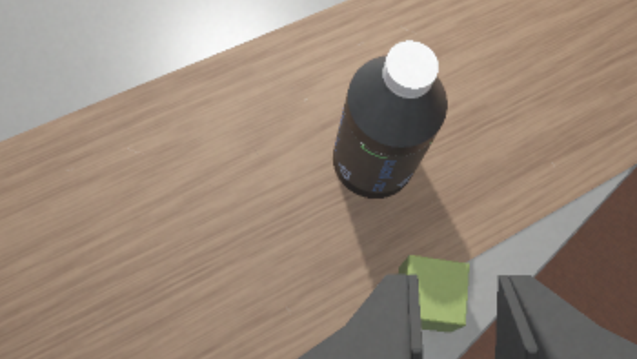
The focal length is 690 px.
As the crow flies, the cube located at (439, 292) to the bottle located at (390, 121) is 127 millimeters.
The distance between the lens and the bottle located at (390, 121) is 410 millimeters.
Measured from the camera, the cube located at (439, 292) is 457 millimeters away.
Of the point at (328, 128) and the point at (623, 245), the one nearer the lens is the point at (328, 128).
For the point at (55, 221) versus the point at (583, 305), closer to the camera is the point at (55, 221).
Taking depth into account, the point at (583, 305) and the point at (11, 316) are 1051 millimeters apart.
